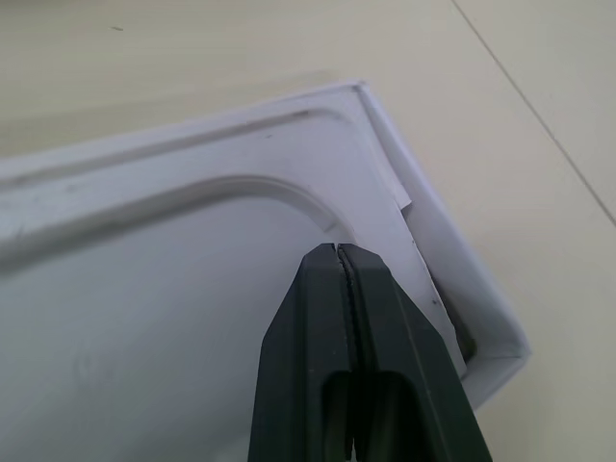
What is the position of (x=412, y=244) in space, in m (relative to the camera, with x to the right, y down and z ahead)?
(0.031, 0.004, 0.107)

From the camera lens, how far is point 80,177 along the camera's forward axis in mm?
92

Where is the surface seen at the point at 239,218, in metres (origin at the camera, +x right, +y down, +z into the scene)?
(-0.017, -0.003, 0.102)

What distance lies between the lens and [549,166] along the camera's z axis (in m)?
0.185

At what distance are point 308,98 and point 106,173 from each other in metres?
0.063

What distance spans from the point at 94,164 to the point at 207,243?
0.034 metres

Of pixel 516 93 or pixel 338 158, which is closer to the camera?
pixel 338 158

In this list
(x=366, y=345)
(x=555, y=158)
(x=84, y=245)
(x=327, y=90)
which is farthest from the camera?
(x=555, y=158)

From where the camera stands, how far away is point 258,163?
107 millimetres

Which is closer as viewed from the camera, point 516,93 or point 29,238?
point 29,238

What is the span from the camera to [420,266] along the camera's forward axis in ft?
0.345

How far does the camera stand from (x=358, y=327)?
6.5cm

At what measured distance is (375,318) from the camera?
65 millimetres

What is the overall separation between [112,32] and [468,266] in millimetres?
142

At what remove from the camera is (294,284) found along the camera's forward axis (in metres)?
0.075

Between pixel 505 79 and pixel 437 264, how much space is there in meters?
0.148

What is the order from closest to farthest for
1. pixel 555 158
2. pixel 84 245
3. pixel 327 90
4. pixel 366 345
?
pixel 366 345, pixel 84 245, pixel 327 90, pixel 555 158

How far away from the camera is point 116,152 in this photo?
96 mm

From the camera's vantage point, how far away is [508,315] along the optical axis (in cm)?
10.1

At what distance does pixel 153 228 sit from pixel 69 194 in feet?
0.067

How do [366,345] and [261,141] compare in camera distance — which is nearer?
[366,345]

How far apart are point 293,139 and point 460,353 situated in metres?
0.076

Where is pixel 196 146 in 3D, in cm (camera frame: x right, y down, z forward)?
(-2.9, -2.3, 10.4)
